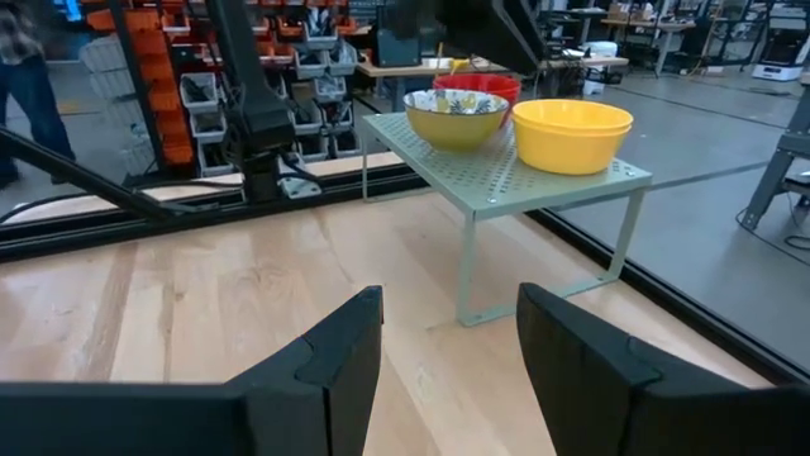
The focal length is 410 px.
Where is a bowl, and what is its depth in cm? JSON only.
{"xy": [453, 115], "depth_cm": 40.7}
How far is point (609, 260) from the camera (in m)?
0.504
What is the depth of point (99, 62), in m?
2.084
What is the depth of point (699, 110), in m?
4.397
